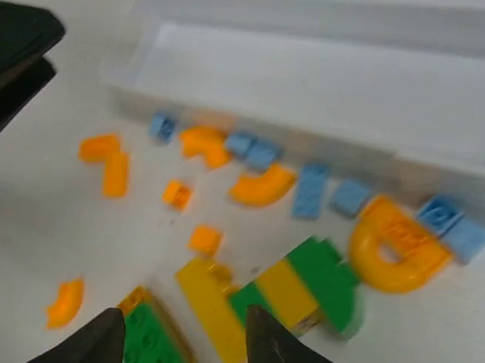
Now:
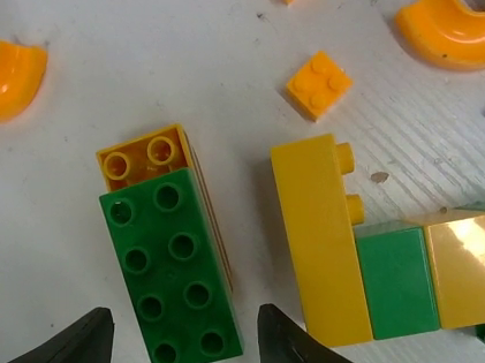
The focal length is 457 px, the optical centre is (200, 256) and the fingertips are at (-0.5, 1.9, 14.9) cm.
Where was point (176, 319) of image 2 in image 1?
out of view
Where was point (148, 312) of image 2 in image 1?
out of view
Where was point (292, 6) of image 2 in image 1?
[184, 211]
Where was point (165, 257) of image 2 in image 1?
[140, 350]
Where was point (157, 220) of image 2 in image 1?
[132, 333]
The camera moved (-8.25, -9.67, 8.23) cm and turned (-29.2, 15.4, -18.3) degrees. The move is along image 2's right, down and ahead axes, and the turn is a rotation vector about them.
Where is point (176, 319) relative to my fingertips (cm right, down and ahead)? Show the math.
In image 1: out of view, so can't triangulate
Estimated depth ~ 14.8 cm
Right of the camera = (x - centre x) * depth / focal length = (176 - 200) * 14.8 / 457 = -0.8 cm
Down from the camera = (y - centre y) * depth / focal length = (319 - 256) * 14.8 / 457 = 2.0 cm
From the fingertips = (right, down, depth) - fingertips = (-0.8, 2.0, 14.8) - (-0.5, 1.9, 14.9) = (-0.3, 0.1, -0.1) cm
Between the fingers? yes
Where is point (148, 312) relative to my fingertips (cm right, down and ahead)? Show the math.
In image 1: out of view, so can't triangulate
Estimated depth ~ 14.9 cm
Right of the camera = (x - centre x) * depth / focal length = (148 - 200) * 14.9 / 457 = -1.7 cm
Down from the camera = (y - centre y) * depth / focal length = (312 - 256) * 14.9 / 457 = 1.8 cm
From the fingertips = (right, down, depth) - fingertips = (-1.7, 1.8, 14.9) - (-0.5, 1.9, 14.9) = (-1.2, -0.1, 0.0) cm
Between the fingers? yes
